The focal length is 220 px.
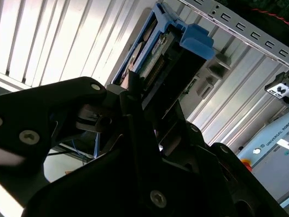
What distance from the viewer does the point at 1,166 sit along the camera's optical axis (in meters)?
0.065

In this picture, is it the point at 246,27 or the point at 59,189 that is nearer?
the point at 59,189

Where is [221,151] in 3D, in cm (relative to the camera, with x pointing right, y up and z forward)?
(4.1, -2.3, 11.7)

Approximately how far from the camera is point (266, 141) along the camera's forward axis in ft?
1.671

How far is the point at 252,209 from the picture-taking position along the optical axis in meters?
0.095

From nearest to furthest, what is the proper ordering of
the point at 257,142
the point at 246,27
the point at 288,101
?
the point at 246,27, the point at 288,101, the point at 257,142

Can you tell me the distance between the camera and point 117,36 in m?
0.436

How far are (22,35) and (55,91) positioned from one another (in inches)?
17.01

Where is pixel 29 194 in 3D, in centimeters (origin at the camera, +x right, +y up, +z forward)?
(-3.5, -2.6, 6.4)

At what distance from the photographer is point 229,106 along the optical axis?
50.6 centimetres

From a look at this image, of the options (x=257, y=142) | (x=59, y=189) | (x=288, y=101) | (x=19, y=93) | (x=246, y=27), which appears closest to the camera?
(x=59, y=189)

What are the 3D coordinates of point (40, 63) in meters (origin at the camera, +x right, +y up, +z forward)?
(-0.232, 0.100, 0.469)

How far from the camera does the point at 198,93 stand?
470 millimetres

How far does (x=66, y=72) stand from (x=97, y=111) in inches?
16.13

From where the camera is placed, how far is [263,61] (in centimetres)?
45.3

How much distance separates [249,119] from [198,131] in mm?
452

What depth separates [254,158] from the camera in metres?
0.528

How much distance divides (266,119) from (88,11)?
0.460m

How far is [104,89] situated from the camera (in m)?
0.111

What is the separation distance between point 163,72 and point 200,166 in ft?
0.212

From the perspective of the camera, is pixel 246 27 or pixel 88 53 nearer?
pixel 246 27

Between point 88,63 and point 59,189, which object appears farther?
point 88,63

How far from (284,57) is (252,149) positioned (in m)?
0.300
